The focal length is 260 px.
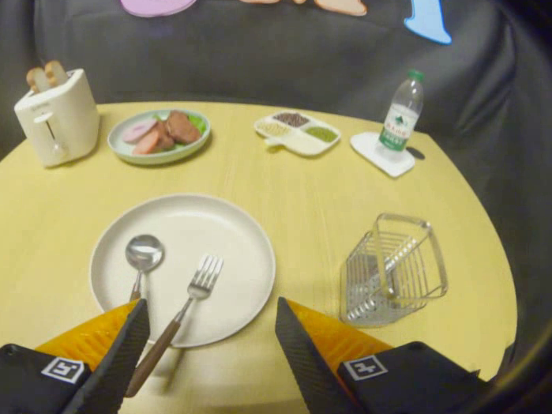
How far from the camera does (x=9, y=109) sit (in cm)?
46.0

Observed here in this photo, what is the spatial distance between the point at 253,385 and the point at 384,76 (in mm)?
837

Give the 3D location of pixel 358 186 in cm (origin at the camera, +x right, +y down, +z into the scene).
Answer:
(14.4, -3.9, 43.3)

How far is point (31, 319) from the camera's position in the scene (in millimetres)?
177

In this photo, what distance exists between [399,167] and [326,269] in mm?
323

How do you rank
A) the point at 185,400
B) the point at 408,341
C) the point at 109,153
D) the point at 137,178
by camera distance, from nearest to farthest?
the point at 185,400 < the point at 408,341 < the point at 137,178 < the point at 109,153

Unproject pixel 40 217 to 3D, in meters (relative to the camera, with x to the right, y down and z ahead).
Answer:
(-0.366, 0.019, 0.284)

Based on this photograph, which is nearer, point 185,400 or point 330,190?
point 185,400

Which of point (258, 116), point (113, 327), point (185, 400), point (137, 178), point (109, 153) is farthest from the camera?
point (258, 116)

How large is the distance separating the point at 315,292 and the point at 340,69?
2.188 ft

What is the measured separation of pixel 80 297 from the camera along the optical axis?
220 millimetres

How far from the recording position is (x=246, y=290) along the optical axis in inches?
10.41

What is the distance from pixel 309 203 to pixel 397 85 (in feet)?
1.91

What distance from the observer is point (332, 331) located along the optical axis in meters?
0.11

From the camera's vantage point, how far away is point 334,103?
712 mm

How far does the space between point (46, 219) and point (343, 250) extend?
17.63 inches

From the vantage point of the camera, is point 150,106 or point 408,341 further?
point 150,106

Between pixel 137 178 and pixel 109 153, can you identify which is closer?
pixel 137 178

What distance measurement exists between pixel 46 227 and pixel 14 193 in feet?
0.58

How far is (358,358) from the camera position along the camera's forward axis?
8.6cm

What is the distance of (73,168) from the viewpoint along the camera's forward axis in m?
0.37

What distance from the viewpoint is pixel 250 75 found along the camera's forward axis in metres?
0.65

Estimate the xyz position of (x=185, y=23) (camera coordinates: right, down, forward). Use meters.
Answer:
(-0.206, -0.581, 0.501)
